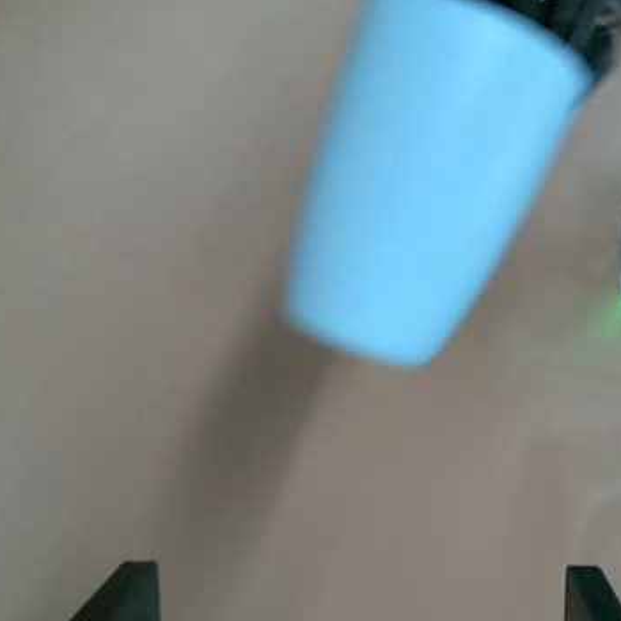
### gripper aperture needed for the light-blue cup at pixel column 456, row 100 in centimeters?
9.8

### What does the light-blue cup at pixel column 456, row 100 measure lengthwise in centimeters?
15.9

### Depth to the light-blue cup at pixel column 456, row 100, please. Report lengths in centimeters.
27.7

